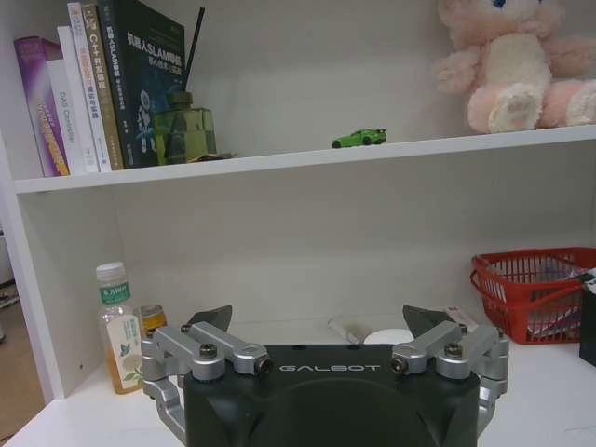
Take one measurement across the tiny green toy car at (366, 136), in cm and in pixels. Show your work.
Actual size ≈ 7.6 cm
Edge pixels: (334, 140), (386, 135)
Size in the image = √((386 - 334)² + (140 - 135)²) = 52 px
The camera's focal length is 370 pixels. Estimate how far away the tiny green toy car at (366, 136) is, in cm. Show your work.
Distance from the camera = focal length · actual size / size in the image = 370 · 7.6 / 52 = 54.1 cm
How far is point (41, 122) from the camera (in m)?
0.556
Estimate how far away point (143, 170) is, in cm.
50.2
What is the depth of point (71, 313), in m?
0.608
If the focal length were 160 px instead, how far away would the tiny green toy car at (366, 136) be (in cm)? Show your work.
Distance from the camera = focal length · actual size / size in the image = 160 · 7.6 / 52 = 23.4 cm
